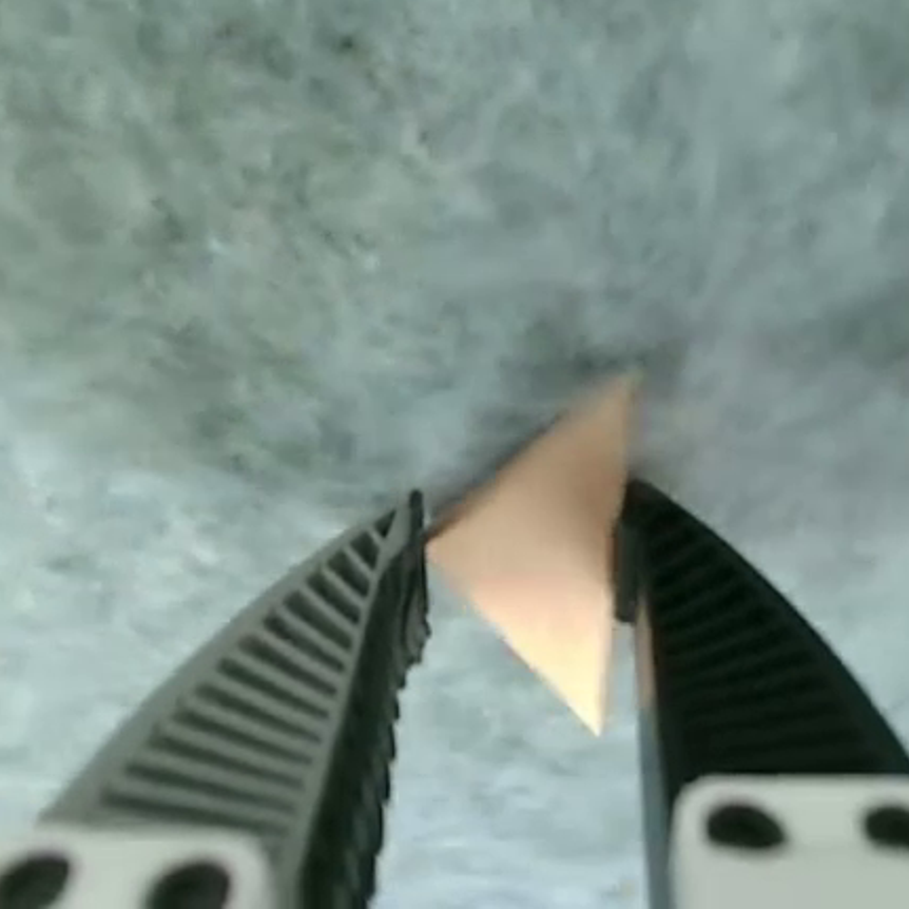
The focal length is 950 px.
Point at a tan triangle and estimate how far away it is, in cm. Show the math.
Pixel: (547, 551)
Endpoints: (430, 536), (612, 553)
Size in the image = √((612 - 430)² + (553 - 536)²) = 183 px
Real size ≈ 2.3 cm
Depth = focal length × real size / size in the image = 950 × 2.3 / 183 = 11.9 cm
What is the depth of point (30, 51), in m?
0.093
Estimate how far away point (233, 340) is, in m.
0.109
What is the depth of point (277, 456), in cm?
11.6
